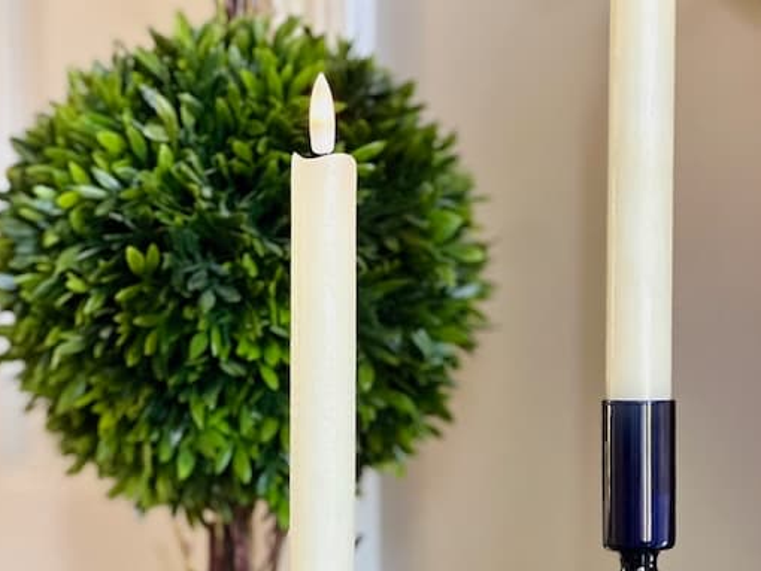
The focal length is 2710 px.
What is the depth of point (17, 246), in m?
0.968
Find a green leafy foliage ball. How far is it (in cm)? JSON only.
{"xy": [212, 260], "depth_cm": 94.0}
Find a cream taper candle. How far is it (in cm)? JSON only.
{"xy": [320, 383], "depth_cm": 82.3}
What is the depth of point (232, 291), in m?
0.936
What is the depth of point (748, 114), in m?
1.014
